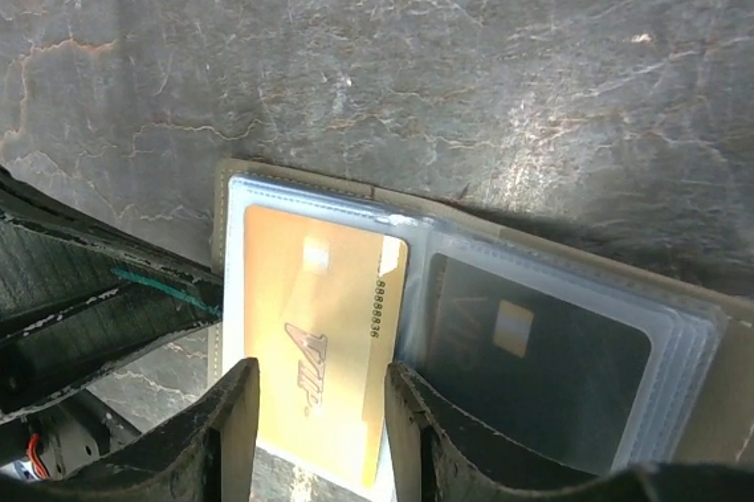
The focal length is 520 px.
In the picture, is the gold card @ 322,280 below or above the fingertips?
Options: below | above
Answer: above
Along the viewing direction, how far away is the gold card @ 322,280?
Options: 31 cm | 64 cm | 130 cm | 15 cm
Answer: 15 cm
